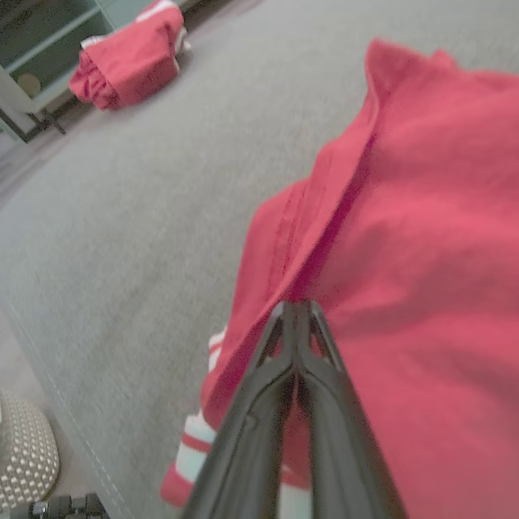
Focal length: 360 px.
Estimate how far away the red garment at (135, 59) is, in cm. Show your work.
Real span ≈ 13.2 cm
Edges: (79, 97), (181, 29)
Span in the image = √((181 − 79)² + (97 − 29)²) = 123 px
Depth = focal length × real span ÷ span in the image = 360 × 13.2 ÷ 123 = 38.6 cm
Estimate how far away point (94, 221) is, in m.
0.276
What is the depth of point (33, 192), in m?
0.389
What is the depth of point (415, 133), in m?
0.111
